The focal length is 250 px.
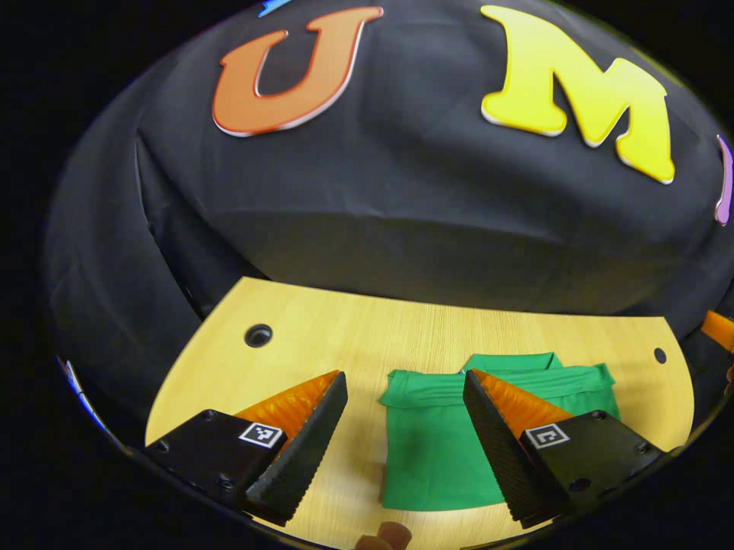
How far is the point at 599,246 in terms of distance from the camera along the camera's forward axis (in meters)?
0.21

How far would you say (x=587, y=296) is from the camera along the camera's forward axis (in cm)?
28.6

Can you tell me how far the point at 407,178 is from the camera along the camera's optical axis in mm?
241

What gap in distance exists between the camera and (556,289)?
0.29m

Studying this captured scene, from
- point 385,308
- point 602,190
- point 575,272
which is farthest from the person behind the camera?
point 385,308

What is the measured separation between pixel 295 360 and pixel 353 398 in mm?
103

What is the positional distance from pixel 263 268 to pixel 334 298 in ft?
0.48

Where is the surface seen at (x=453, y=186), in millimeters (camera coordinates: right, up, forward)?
(89, 108, 233)

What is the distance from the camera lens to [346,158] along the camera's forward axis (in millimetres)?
244

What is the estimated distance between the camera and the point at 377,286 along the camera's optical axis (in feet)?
1.25

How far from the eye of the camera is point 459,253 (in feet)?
0.98

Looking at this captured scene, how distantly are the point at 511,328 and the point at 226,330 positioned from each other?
479 millimetres

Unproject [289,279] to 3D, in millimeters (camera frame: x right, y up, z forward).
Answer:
(-141, -10, 428)

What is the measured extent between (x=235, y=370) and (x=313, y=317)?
0.16 meters

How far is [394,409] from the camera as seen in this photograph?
248 millimetres

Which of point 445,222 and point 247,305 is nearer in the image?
point 445,222

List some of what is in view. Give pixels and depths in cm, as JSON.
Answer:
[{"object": "table", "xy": [353, 344], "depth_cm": 34.1}]

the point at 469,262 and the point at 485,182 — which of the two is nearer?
the point at 485,182
